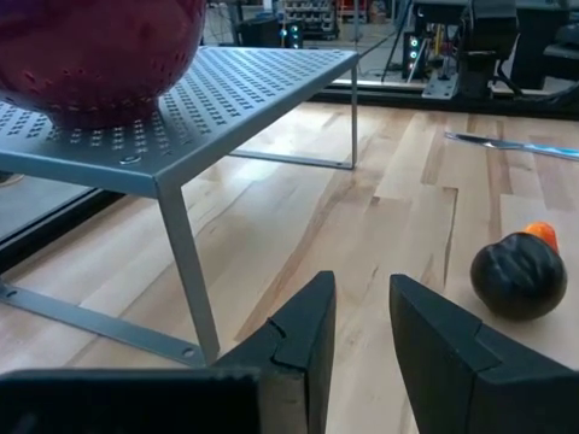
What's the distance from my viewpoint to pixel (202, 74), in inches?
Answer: About 13.9 in
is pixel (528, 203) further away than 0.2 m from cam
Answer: Yep
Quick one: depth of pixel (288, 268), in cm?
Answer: About 32.6 cm
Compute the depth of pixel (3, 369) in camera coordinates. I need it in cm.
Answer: About 26.5 cm
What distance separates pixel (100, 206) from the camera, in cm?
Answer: About 44.4 cm
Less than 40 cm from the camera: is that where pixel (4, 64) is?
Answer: Yep
